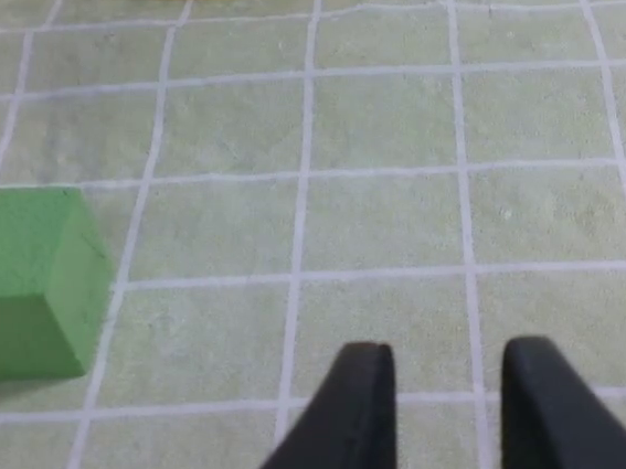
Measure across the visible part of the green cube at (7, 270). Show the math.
Real size ≈ 4.7 cm
Edge pixels: (4, 188), (11, 378)
Size in pixels = √((11 - 4)² + (378 - 188)²) = 190 px
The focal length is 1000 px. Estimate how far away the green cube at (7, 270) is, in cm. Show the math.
Distance = focal length · real size / size in pixels = 1000 · 4.7 / 190 = 24.7 cm
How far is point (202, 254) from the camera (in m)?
0.280
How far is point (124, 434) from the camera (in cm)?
24.1
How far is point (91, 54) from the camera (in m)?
0.347
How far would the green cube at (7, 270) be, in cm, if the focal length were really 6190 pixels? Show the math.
Distance = focal length · real size / size in pixels = 6190 · 4.7 / 190 = 153.1 cm
